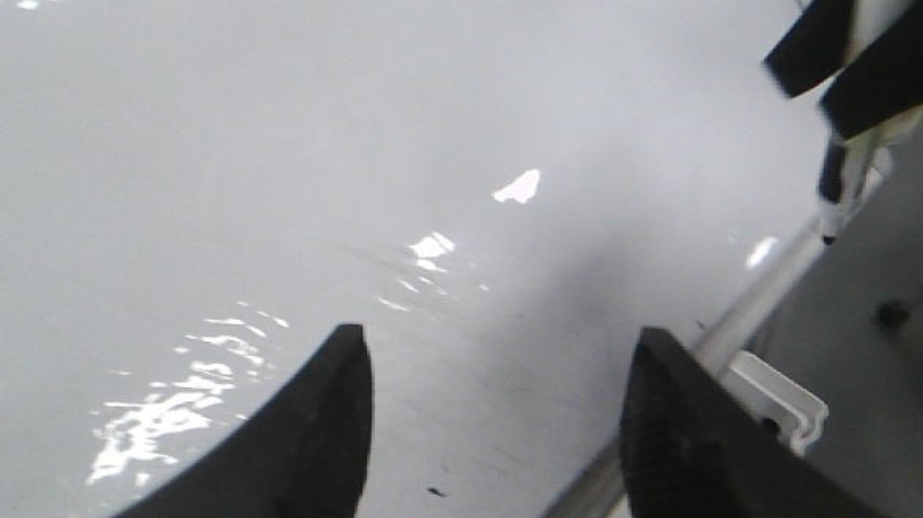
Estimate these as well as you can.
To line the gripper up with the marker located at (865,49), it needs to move 10.5 centimeters to the right.
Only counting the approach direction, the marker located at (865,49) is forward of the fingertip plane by 12.1 centimeters.
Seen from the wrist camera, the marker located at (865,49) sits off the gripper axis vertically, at 2.3 centimeters up.
